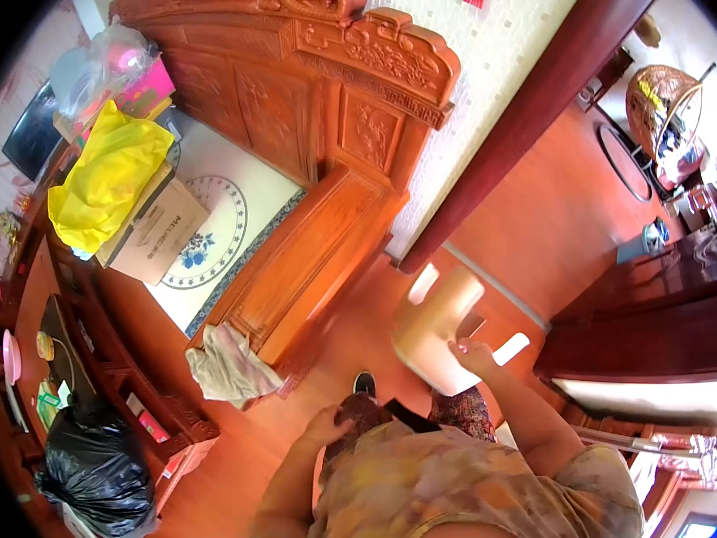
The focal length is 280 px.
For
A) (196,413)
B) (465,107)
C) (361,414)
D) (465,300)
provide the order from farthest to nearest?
(196,413) → (361,414) → (465,300) → (465,107)

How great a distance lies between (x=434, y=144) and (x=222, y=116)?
731 millimetres

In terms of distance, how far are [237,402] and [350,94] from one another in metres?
0.638

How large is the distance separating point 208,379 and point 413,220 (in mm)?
723

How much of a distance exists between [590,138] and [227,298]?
10.141 ft

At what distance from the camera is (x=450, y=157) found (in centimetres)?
53.5

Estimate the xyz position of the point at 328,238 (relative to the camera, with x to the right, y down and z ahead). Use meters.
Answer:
(-0.066, -0.066, 0.597)

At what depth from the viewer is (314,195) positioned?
2.024 ft

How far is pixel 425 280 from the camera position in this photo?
79.0cm

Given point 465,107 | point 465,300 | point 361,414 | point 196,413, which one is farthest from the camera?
point 196,413

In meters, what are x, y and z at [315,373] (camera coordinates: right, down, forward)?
(-0.202, 0.470, 1.183)

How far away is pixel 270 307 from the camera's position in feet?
1.773

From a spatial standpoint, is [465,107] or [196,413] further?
[196,413]

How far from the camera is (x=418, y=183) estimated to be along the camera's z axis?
69.2cm

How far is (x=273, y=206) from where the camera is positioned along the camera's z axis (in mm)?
1130

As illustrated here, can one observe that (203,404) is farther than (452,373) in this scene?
Yes

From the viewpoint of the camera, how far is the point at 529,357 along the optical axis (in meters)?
1.215

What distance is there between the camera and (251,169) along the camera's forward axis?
1.082 meters

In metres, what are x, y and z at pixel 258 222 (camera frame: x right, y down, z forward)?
(-0.489, -0.227, 1.268)

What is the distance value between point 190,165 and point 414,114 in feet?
4.179

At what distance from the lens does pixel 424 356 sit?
545 mm

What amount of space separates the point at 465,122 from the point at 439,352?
46.1 cm

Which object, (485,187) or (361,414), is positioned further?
(361,414)
